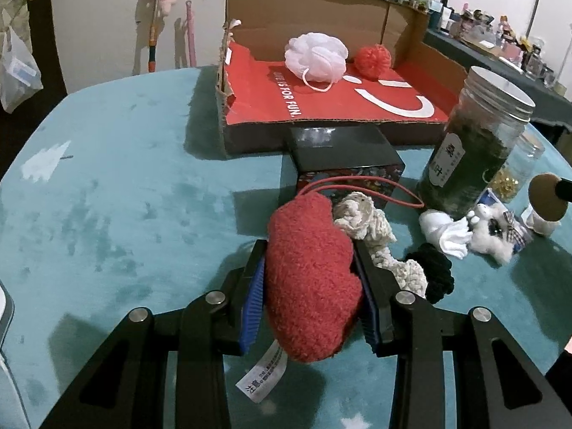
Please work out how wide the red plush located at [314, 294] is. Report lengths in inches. 1.3 in
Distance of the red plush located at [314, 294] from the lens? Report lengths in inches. 3.3 in
